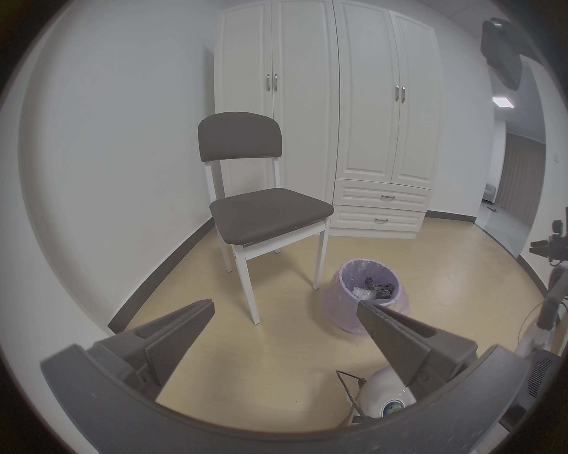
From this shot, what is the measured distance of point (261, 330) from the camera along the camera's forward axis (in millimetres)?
550

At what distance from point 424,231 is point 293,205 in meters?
1.517

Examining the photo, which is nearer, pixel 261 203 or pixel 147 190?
pixel 261 203

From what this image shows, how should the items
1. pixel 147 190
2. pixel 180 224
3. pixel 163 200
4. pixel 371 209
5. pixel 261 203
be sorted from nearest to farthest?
pixel 261 203 < pixel 147 190 < pixel 163 200 < pixel 180 224 < pixel 371 209

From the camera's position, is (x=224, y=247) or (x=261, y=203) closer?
(x=261, y=203)

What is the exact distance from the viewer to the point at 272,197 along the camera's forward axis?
613 millimetres

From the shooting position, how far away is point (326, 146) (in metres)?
0.862

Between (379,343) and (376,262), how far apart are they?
0.584 meters

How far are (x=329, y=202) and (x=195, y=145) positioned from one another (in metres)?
1.068

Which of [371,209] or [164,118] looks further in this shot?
[371,209]

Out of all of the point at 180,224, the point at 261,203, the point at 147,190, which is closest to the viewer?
the point at 261,203

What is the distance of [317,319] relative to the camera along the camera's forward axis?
587 mm

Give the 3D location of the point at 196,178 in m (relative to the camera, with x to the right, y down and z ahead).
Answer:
(-0.656, -0.369, 1.035)

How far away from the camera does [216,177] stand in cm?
118.7

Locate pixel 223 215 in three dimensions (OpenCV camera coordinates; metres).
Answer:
(-0.193, -0.041, 0.472)

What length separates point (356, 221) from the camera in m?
1.075

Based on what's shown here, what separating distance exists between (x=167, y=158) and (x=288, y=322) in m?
1.087

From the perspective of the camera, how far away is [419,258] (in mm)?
869

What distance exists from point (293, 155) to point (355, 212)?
0.589 meters

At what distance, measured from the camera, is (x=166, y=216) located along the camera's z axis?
2.538ft

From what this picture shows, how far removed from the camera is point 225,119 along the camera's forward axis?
1.711 feet

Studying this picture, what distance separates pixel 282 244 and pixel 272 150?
47.6cm

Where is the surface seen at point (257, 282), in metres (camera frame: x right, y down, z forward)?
(-0.141, 0.288, 0.782)
